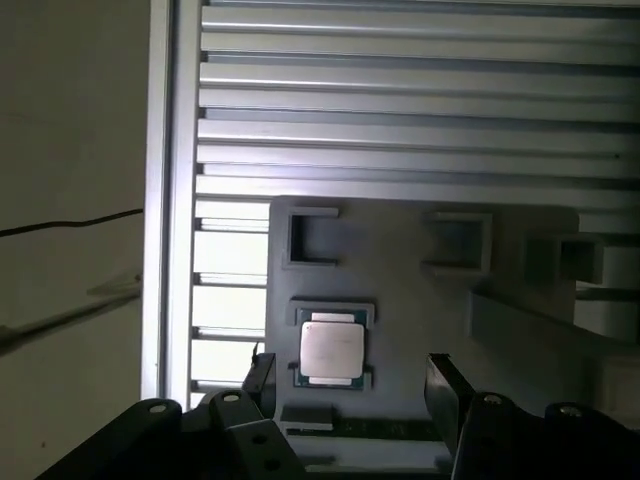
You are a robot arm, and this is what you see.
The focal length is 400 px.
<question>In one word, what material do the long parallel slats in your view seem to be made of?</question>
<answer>Metal</answer>
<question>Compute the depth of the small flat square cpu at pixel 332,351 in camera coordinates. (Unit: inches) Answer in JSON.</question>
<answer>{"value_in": 10.4}</answer>
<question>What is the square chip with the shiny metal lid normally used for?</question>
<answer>It is a processor, used to carry out a computer's calculations and instructions.</answer>
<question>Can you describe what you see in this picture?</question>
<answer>A black two-fingered gripper is over a grey tray holding a square computer processor, set on a surface of parallel silver metal slats.</answer>
